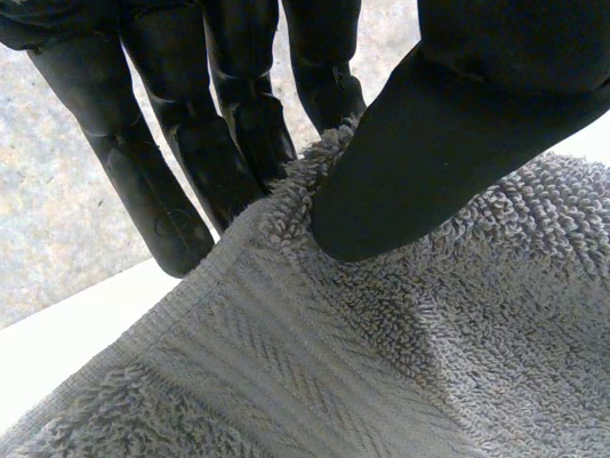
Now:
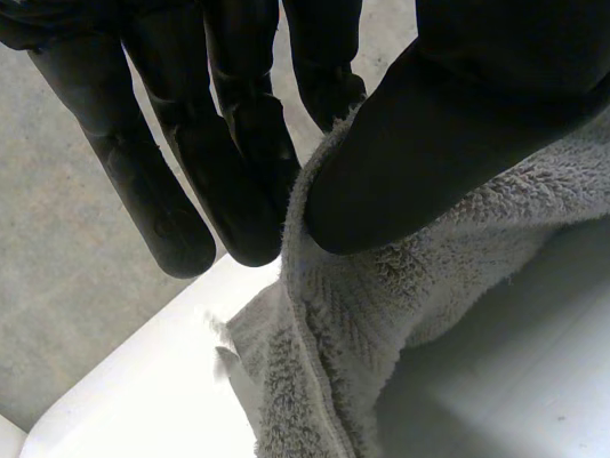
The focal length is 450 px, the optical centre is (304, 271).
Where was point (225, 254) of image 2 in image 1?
[151, 258]
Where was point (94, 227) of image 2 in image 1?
[12, 194]
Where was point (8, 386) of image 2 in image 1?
out of view
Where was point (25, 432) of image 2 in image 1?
out of view
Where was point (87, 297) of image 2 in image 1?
out of view
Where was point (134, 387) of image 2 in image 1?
[9, 382]
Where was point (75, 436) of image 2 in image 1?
out of view
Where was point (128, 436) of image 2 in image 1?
out of view
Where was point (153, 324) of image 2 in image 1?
[51, 315]
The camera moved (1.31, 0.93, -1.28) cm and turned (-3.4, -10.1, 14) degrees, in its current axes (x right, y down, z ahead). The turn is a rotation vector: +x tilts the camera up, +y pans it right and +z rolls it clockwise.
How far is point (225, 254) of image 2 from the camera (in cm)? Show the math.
In image 1: (151, 258)
Lens distortion: small
Without the rotation = (151, 258) rotated by (3.4, 10.1, -14) degrees = (233, 259)
Parallax in x = 233 − 225 = 8 px, too small to triangulate
Estimated depth ≈ 69.0 cm
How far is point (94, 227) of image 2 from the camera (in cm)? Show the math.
In image 1: (12, 194)
Lens distortion: small
Without the rotation = (12, 194) rotated by (3.4, 10.1, -14) degrees = (100, 233)
Parallax in x = 100 − 94 = 6 px, too small to triangulate
Estimated depth ≈ 62.2 cm
